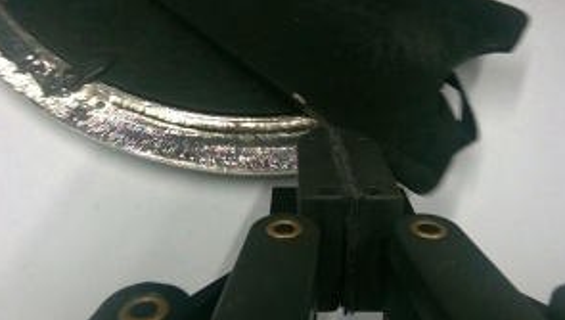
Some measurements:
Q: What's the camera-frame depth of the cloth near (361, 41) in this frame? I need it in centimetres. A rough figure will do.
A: 12 centimetres
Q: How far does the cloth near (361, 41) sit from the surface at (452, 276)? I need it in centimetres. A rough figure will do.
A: 8 centimetres
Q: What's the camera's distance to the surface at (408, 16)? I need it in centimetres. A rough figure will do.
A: 13 centimetres
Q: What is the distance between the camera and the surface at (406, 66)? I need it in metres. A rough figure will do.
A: 0.12 metres
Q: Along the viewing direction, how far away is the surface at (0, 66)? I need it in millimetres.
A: 129 millimetres
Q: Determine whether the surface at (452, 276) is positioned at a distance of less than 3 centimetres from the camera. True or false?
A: false
